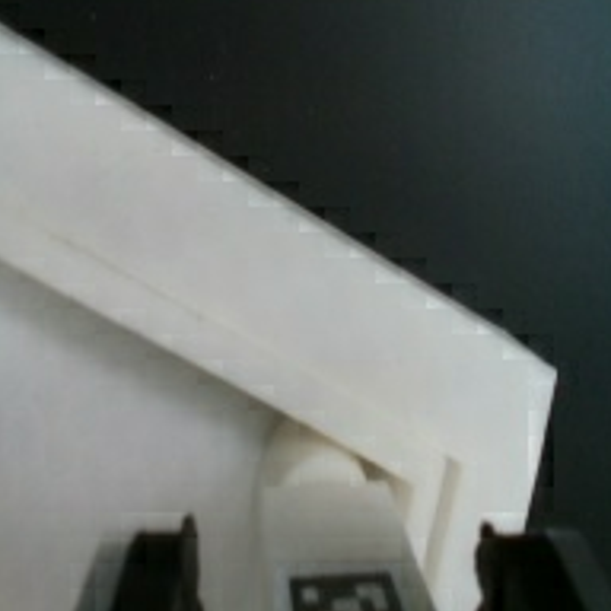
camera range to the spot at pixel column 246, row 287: 11.7 cm
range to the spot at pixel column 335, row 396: 12.2 cm
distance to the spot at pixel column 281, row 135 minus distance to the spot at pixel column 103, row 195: 3.0 cm
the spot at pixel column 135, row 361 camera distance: 14.1 cm
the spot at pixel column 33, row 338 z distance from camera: 13.8 cm
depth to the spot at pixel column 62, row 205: 11.1 cm
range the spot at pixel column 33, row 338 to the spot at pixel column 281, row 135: 7.5 cm
